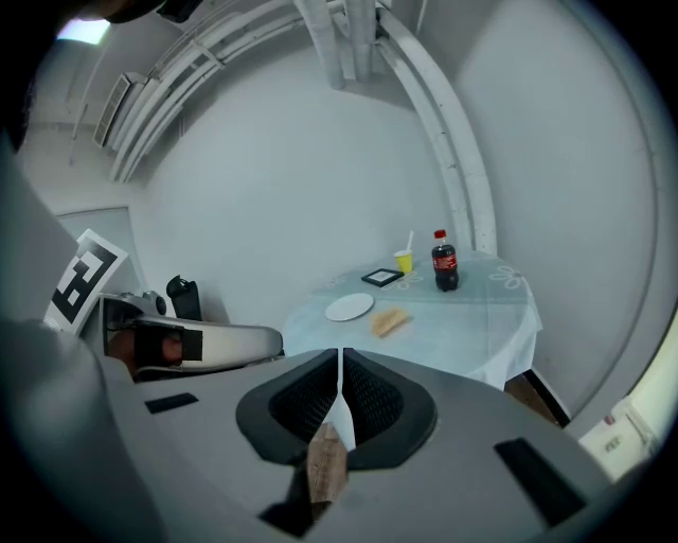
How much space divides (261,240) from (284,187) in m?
0.434

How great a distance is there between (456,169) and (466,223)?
23.9 centimetres

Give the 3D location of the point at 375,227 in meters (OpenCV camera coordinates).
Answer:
(0.228, -0.281, 1.006)

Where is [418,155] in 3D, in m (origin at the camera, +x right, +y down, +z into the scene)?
(0.500, -0.735, 0.829)

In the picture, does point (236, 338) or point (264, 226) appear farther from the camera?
point (264, 226)

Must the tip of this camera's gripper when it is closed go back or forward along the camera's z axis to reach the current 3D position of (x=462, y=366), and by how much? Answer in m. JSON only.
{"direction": "forward", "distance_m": 0.075}

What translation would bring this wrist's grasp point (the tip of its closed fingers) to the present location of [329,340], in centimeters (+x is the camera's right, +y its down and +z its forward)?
(-1.8, 11.2, 25.3)

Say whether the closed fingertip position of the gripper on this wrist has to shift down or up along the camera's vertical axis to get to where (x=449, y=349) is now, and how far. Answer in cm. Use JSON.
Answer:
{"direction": "down", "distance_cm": 7.8}

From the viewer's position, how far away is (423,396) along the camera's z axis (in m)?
0.051

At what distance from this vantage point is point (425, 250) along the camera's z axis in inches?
38.85

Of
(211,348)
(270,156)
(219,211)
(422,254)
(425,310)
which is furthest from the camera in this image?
(219,211)

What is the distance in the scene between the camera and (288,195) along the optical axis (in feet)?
3.389

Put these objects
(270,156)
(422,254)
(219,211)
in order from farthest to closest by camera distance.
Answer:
(219,211) → (270,156) → (422,254)

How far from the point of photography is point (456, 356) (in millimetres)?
202

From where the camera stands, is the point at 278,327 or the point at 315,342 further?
the point at 278,327

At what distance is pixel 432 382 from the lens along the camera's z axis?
0.059m

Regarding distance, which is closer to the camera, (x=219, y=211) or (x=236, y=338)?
(x=236, y=338)

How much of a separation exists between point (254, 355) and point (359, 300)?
0.424 meters

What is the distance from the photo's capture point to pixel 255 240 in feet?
3.795

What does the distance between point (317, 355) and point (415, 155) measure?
3.896ft

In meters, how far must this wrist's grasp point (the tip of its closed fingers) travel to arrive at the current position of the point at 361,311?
0.338

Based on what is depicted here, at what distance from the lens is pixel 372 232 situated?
3.340ft

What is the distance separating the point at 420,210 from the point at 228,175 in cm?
148.6

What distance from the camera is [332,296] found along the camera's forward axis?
63.6 centimetres

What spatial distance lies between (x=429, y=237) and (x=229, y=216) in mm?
1528

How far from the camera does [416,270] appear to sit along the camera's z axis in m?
0.576

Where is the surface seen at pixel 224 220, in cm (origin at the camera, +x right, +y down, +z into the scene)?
(-98.3, -42.9, 114.7)
